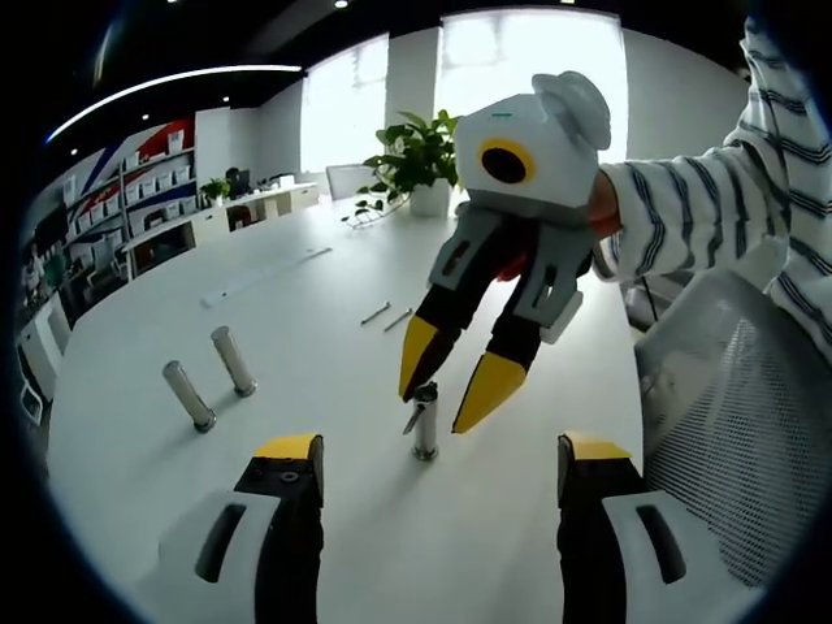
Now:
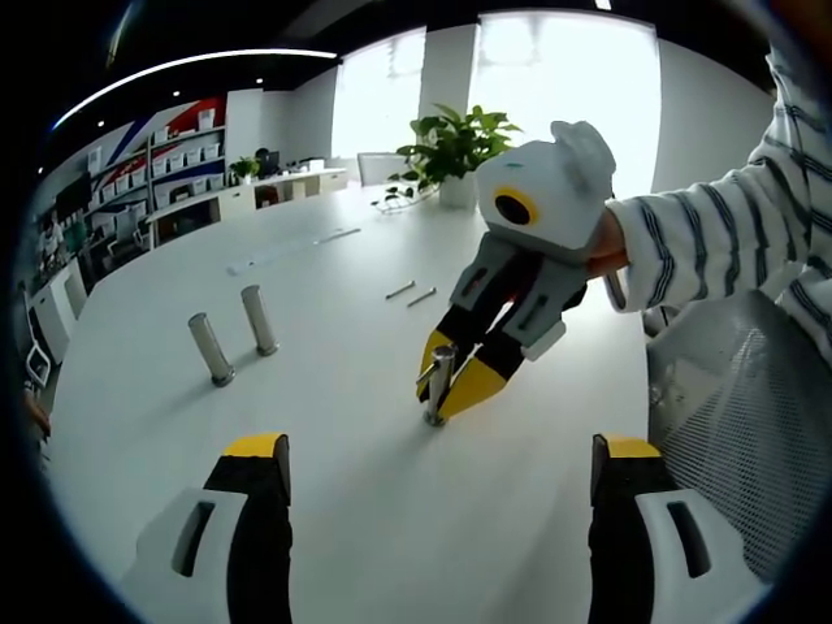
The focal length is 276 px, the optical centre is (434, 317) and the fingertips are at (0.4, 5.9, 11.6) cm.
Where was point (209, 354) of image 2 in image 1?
[187, 401]
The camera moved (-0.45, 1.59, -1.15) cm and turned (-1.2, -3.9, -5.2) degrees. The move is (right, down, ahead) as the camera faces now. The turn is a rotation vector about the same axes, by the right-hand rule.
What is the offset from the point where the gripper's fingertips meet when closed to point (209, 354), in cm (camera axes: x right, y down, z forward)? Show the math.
Match in image 1: (187, 401)
Lens distortion: too large to triangulate
Estimated depth ~ 17.0 cm
Right of the camera ~ -18.7 cm
Down from the camera ~ 3.0 cm
Offset = (right, down, depth) - fingertips = (-18.7, 3.0, 17.0) - (0.4, 5.9, 11.6) = (-19.1, -2.9, 5.4) cm
Is that point where the fingertips would close? no
